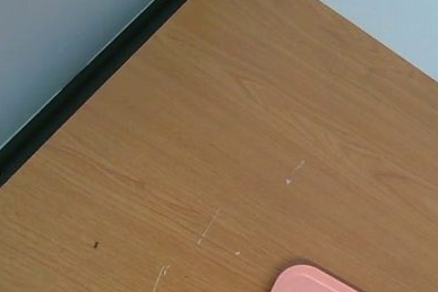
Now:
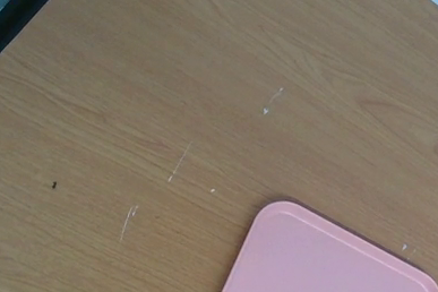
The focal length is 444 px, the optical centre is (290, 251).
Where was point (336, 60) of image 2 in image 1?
[353, 136]
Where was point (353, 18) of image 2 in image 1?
[369, 100]
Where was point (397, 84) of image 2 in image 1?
[410, 158]
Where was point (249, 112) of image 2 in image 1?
[273, 182]
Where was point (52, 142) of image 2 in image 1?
[97, 206]
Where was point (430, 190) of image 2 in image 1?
out of view
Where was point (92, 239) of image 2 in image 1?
out of view
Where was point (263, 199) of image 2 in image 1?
[284, 262]
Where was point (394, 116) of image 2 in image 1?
[407, 187]
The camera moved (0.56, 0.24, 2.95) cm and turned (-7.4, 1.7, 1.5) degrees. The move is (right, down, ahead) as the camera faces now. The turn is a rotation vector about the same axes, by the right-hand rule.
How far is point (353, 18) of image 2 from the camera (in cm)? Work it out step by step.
Match in image 1: (369, 100)
Lens distortion: small
Corrected for the turn = (369, 100) rotated by (7.4, -1.7, -1.5) degrees = (354, 32)
Disparity in y = 32 - 18 = 14 px
Pixels from centre = 32 - 251 = -219 px
Depth = (focal length · move down - pixels from centre · move ahead) / disparity = (444 · 0.24 - (-219) · 2.95) / 14 = (106.56 - (-646.05)) / 14 = 752.61 / 14 = 53.8 cm
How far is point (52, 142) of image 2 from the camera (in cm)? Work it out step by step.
Match in image 1: (97, 206)
Lens distortion: small
Corrected for the turn = (97, 206) rotated by (7.4, -1.7, -1.5) degrees = (75, 151)
Disparity in x = 75 - 52 = 23 px
Pixels from centre = 75 - 290 = -215 px
Depth = (focal length · move right - pixels from centre · move ahead) / disparity = (444 · 0.56 - (-215) · 2.95) / 23 = (248.64 - (-634.25)) / 23 = 882.89 / 23 = 38.4 cm
